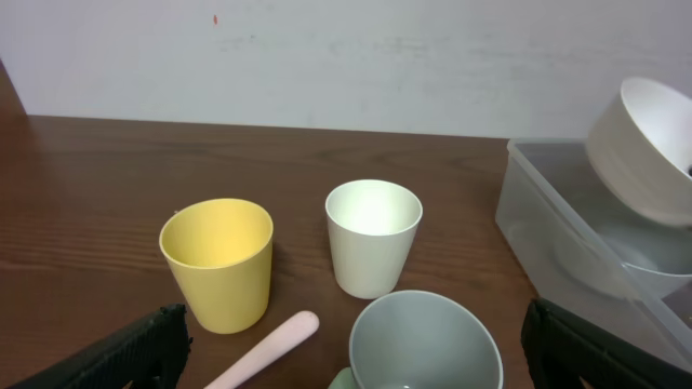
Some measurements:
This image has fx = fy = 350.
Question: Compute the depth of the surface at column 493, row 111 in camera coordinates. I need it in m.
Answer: Looks like 0.575 meters.

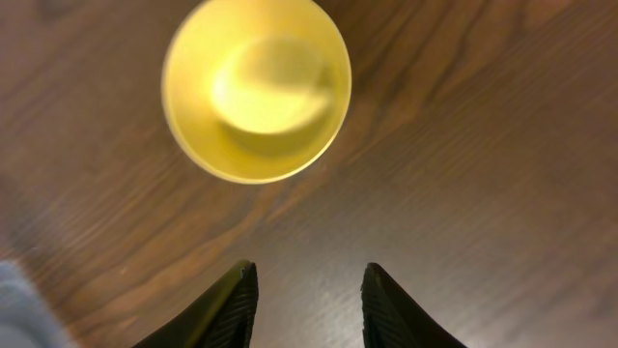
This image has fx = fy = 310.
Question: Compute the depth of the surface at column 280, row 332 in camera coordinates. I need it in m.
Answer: Looks like 0.242 meters.

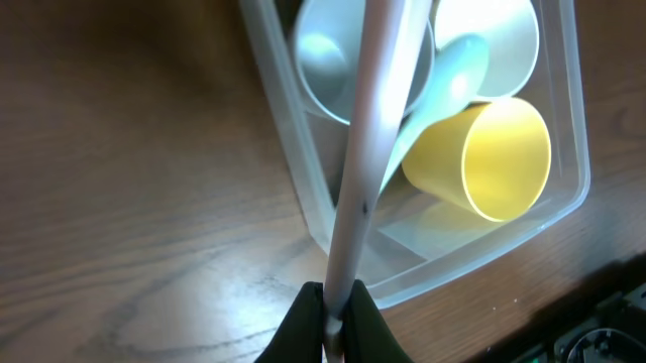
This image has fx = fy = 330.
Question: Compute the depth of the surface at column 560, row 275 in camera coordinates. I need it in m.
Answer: Looks like 0.373 meters.

